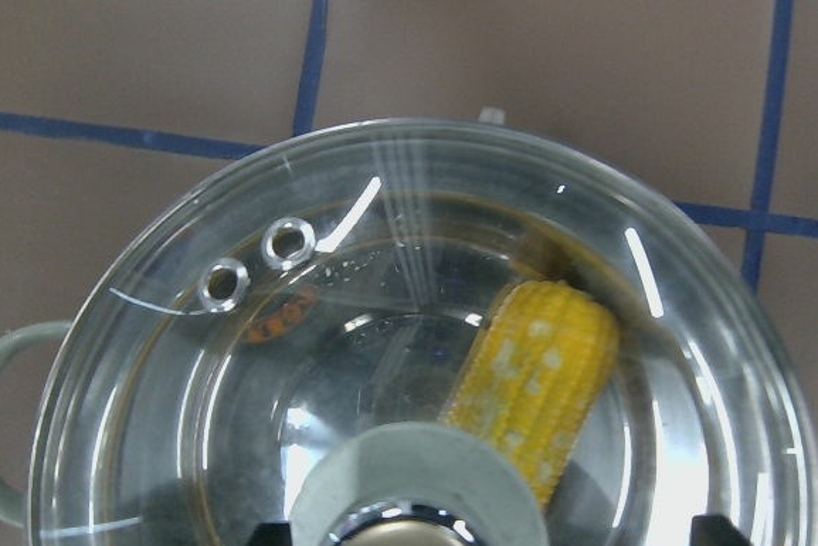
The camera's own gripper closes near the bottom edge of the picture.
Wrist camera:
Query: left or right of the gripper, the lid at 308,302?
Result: left
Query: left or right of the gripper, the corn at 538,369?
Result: right
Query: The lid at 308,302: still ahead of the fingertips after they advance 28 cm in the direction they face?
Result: nope
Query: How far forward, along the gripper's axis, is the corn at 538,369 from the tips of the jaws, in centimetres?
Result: 9
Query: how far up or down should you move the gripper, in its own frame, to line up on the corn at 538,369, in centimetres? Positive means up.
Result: 2
